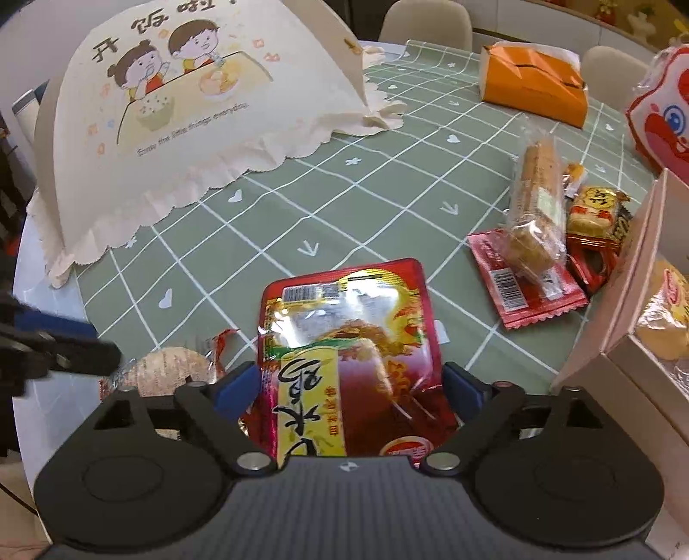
Euclidean distance the point at (175, 50) to the point at (434, 197) (mm): 295
spatial distance the point at (474, 330) to the point at (437, 203) (mm): 108
lens-to-point at (474, 330) distance (mm): 170
distance between the point at (165, 423) and the point at (589, 177) (mm): 379
depth to the point at (175, 50) (mm): 220
